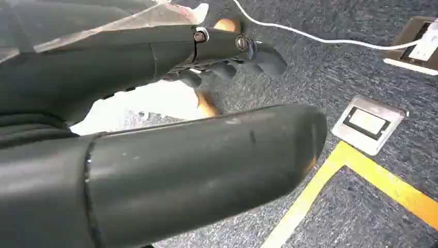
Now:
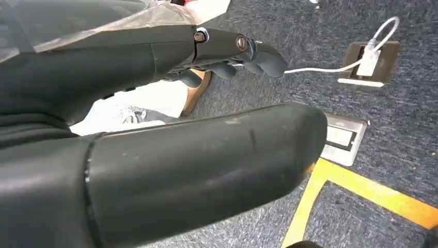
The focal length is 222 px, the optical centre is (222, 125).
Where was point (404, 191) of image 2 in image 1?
[427, 192]
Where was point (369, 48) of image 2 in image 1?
[434, 27]
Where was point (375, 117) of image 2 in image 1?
[417, 109]
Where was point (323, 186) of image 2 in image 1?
[339, 170]
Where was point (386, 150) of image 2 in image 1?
[419, 146]
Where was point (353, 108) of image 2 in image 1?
[393, 94]
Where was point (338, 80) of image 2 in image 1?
[384, 60]
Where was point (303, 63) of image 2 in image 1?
[348, 34]
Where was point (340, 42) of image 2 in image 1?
[399, 14]
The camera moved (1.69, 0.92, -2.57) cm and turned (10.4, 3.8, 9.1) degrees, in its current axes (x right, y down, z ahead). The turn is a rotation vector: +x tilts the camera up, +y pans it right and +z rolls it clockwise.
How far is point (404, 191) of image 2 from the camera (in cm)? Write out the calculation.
Same point in image 1: (427, 192)
Lens distortion: small
Without the rotation = (427, 192) rotated by (-10.4, -3.8, -9.1) degrees = (423, 200)
Parallax in x = 423 − 404 = 19 px
Pixels from centre = 423 − 222 = 201 px
Depth = (focal length × move right − pixels from centre × move ahead) ÷ parallax = (222 × 1.69 − 201 × (-2.57)) ÷ 19 = (375.18 − (-516.57)) ÷ 19 = 891.75 ÷ 19 = 46.9 cm
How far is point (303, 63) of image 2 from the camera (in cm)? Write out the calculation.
Same point in image 1: (348, 34)
Lens distortion: small
Without the rotation = (348, 34) rotated by (-10.4, -3.8, -9.1) degrees = (311, 65)
Parallax in x = 311 − 303 = 8 px, too small to triangulate
Estimated depth ≈ 71.7 cm
